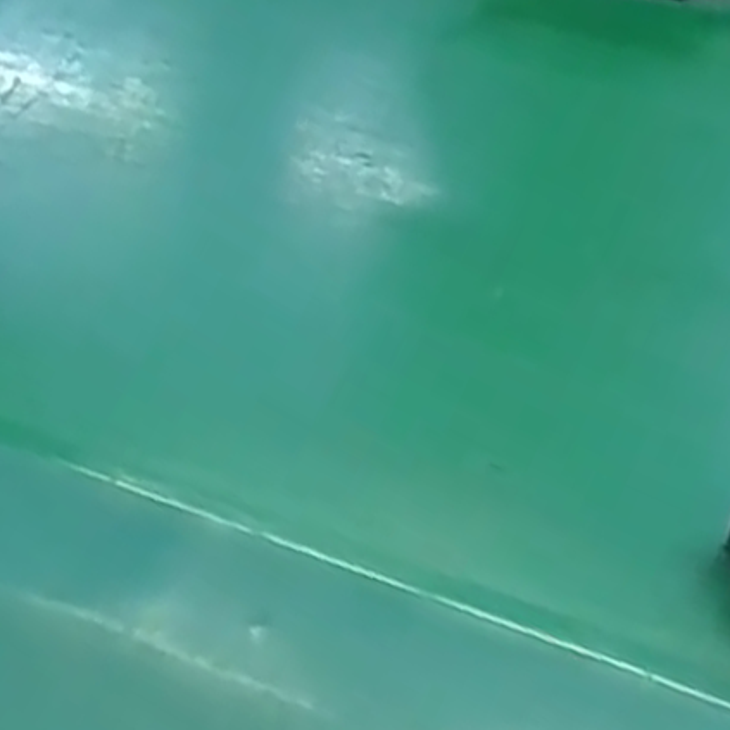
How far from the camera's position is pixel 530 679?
0.374m

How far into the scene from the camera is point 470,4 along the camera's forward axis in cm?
69.4

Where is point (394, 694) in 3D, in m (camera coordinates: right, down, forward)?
(0.009, 0.102, 0.371)

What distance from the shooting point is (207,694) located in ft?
1.227

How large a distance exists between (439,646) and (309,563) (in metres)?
0.053

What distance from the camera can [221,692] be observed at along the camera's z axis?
375 mm

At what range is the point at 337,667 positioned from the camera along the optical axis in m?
0.378

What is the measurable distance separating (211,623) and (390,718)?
0.068m

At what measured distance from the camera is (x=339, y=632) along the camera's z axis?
38.4cm

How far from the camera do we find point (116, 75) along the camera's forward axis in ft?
1.886

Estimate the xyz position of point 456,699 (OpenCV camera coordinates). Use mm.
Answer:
(28, 103, 370)

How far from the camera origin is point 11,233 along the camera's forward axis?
518mm

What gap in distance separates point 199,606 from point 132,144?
9.69 inches

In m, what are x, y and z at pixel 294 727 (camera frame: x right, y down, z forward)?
(-0.022, 0.111, 0.366)

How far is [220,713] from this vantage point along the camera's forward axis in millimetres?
369
